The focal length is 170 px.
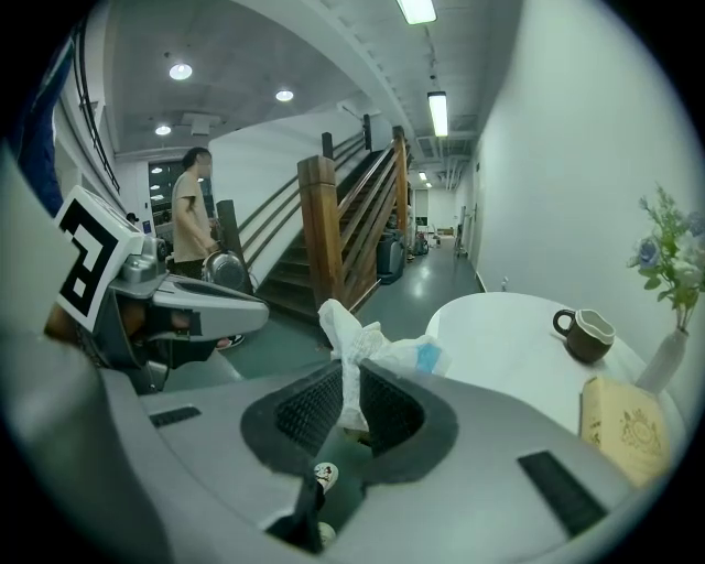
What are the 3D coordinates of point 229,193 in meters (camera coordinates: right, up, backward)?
(-1.390, 0.997, -1.525)

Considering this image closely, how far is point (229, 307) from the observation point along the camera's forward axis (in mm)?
116

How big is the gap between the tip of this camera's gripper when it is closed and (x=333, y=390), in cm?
2.2

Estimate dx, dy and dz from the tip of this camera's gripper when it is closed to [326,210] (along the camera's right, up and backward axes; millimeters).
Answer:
(-128, 430, -750)

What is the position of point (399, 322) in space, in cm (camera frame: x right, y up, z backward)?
(44.5, -38.8, -149.3)

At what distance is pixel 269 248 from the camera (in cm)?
210.3

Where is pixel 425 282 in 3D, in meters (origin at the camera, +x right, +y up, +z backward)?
(1.047, -0.028, -2.235)

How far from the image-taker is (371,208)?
5.290 ft

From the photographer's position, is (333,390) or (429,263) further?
(429,263)

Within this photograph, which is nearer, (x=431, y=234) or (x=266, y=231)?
(x=266, y=231)

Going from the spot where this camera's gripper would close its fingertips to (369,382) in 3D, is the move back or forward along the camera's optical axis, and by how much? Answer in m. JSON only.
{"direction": "back", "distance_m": 0.019}

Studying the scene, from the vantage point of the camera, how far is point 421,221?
13.844ft

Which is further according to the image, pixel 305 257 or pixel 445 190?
pixel 445 190

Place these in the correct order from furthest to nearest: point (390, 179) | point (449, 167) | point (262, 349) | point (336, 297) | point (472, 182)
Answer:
point (449, 167)
point (472, 182)
point (390, 179)
point (262, 349)
point (336, 297)

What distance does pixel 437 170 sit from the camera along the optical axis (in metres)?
3.433

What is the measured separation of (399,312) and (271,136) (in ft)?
9.182

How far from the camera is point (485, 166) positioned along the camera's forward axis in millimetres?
1687

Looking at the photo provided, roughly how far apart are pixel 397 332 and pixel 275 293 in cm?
144.8

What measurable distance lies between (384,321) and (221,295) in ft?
4.941

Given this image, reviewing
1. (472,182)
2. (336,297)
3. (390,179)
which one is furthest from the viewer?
(472,182)

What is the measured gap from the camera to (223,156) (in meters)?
1.332

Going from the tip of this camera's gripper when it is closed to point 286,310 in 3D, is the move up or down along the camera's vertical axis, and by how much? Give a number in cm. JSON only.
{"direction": "down", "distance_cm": 25.4}

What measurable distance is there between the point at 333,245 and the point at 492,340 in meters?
0.860

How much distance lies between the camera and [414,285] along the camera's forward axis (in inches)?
85.20

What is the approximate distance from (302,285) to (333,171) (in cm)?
119.5

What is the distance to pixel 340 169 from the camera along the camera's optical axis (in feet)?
10.032

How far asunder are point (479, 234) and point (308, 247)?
8.758ft
